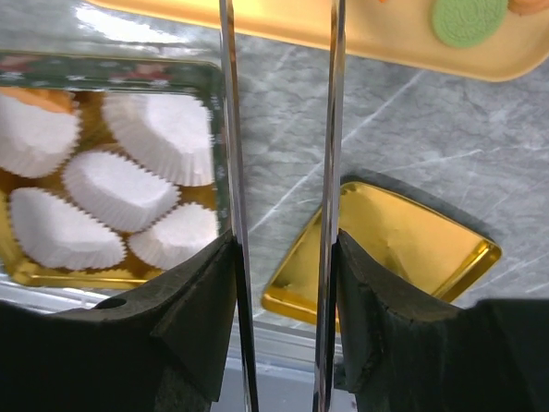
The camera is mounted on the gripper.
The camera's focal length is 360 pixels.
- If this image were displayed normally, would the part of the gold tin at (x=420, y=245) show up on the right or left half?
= right
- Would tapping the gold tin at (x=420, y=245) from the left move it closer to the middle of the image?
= no
